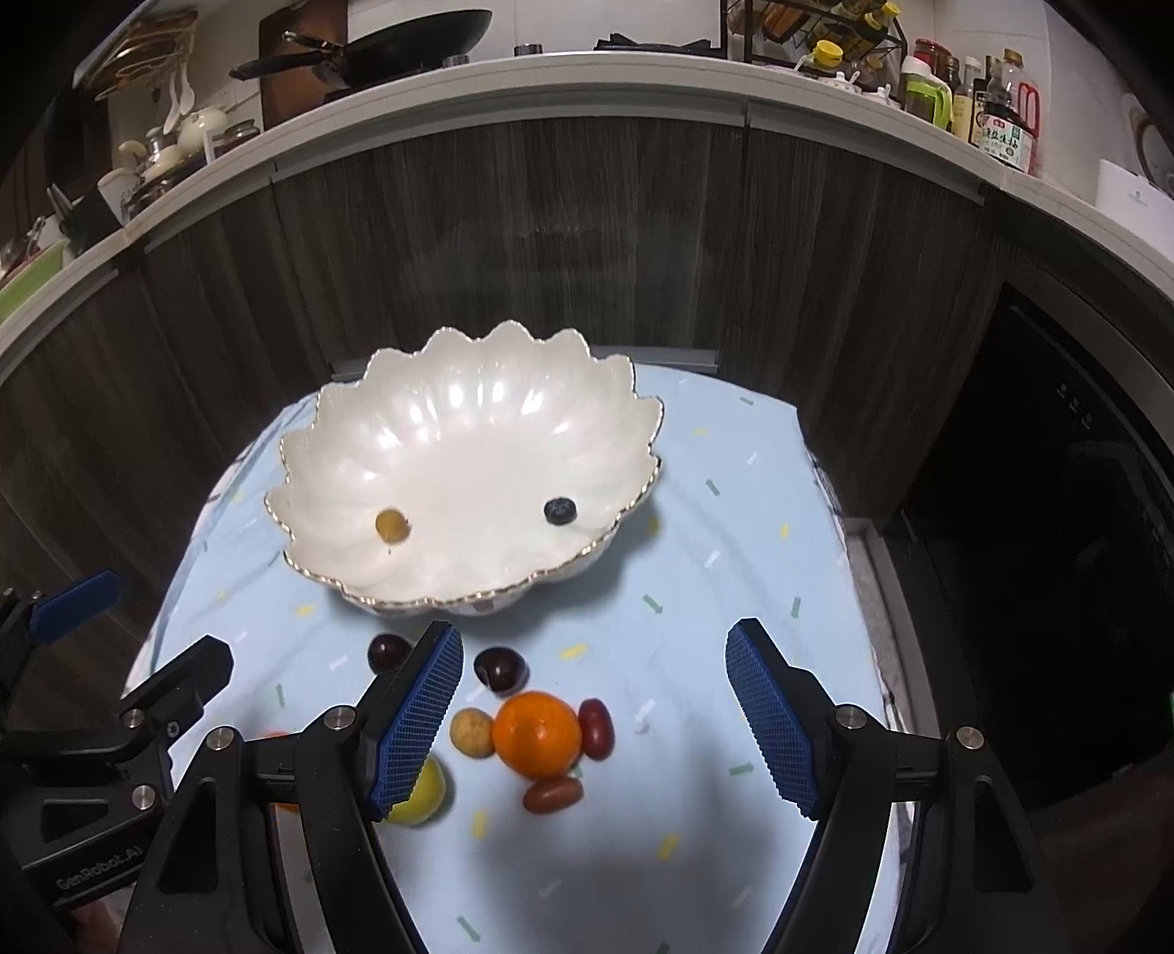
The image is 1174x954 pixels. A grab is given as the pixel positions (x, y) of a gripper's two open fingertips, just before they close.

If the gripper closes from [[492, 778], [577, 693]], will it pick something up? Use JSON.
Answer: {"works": true}

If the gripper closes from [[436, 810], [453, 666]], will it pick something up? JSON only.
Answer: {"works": false, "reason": "slips"}

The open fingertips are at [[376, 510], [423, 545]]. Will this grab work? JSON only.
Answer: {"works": true}

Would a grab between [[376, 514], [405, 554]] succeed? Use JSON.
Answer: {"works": true}

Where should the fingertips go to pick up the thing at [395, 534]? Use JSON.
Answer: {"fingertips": [[373, 522], [409, 542]]}

